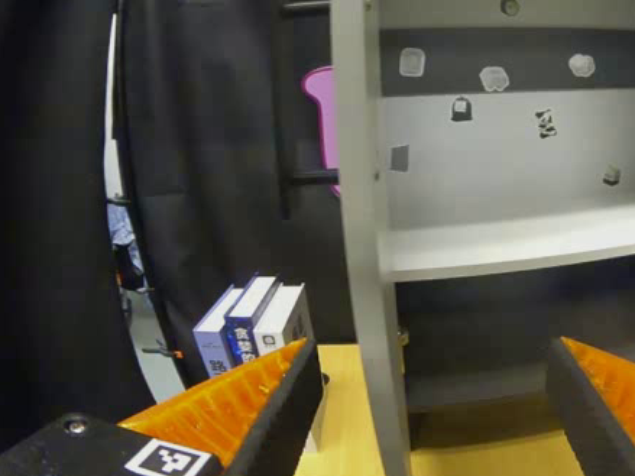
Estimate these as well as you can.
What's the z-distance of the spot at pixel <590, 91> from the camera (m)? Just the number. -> 0.600
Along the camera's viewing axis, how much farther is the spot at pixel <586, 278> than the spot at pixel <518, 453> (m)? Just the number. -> 0.178
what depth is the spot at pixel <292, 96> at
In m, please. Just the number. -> 0.756
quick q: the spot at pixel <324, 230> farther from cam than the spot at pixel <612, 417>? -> yes
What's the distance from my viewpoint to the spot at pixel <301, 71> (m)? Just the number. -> 0.737
